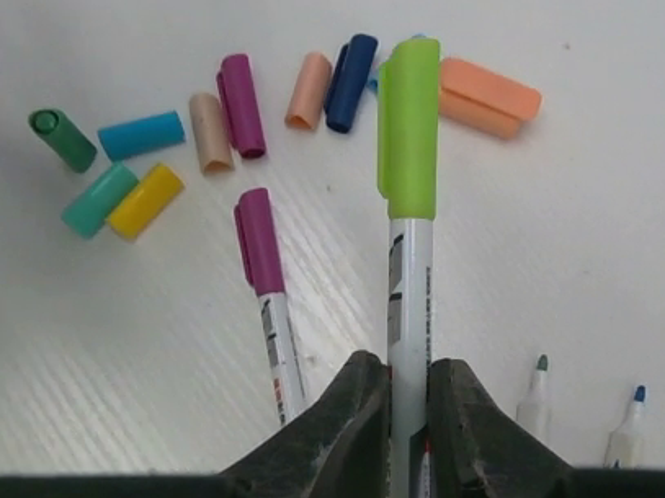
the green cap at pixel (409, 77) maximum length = 0.041 m.
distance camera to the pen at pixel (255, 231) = 0.242 m.
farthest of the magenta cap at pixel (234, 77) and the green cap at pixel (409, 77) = The magenta cap.
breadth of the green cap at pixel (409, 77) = 0.014 m.
